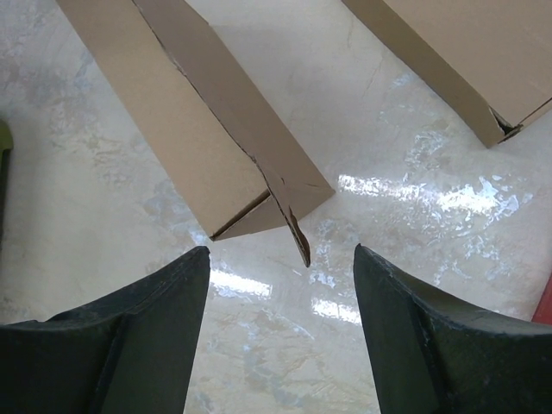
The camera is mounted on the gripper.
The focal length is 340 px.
How much distance lies between the spot at x=115, y=312 and the spot at x=356, y=163, point to point in centimetres? 32.6 cm or so.
Kindly provide the distance between the spot at x=181, y=102 and the spot at x=34, y=19. (Unit: centimetres) Around 46.6 cm, point to point.
How much farther away does the spot at x=181, y=102 sit than the spot at x=115, y=312 in centimetres? The spot at x=181, y=102 is farther by 14.6 cm.
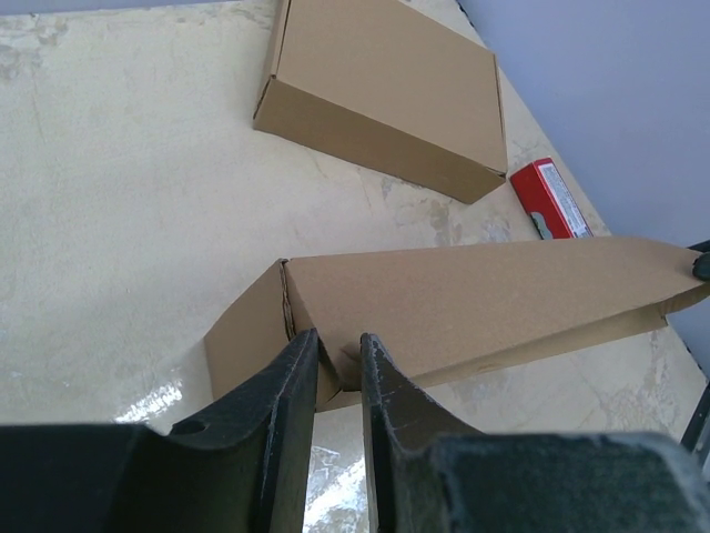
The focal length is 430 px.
How much distance lies between the spot at x=517, y=402 and the spot at x=594, y=31, point to point in centimetres? 52.0 cm or so.
Kindly provide the distance between the spot at x=125, y=311 and the spot at x=557, y=257. (Unit: centimetres) Around 28.3 cm, point to point.
